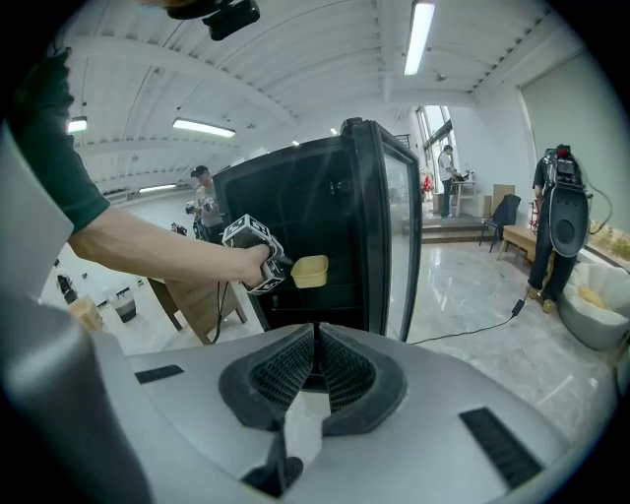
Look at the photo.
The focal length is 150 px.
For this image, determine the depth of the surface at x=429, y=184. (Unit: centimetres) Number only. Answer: 470.6
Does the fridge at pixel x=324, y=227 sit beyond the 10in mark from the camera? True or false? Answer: True.
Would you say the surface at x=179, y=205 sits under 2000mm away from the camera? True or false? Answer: False.
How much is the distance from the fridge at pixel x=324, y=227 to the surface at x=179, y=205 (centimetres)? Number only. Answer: 597.8
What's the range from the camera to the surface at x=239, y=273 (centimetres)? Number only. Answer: 24.9
